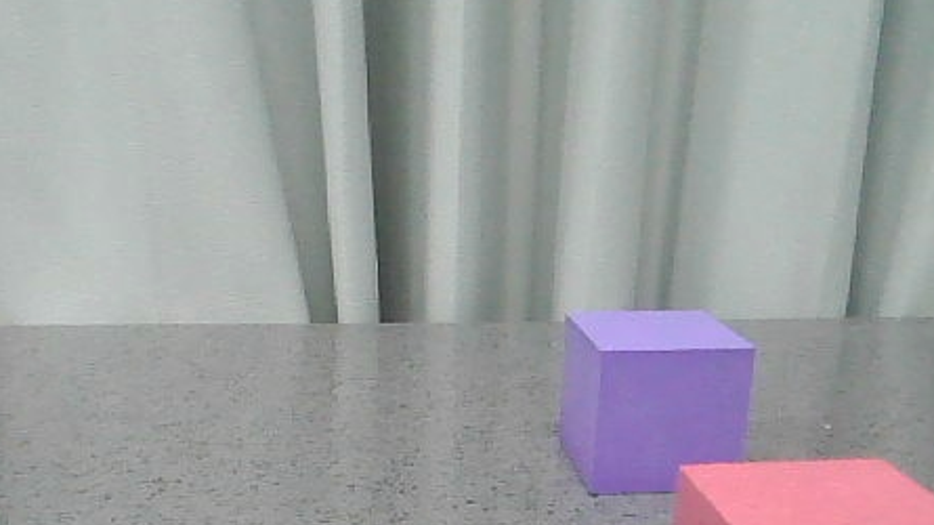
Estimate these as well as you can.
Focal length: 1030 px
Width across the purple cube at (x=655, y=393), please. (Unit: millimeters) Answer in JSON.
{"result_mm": 77}
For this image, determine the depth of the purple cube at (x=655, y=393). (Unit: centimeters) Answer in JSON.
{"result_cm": 39}
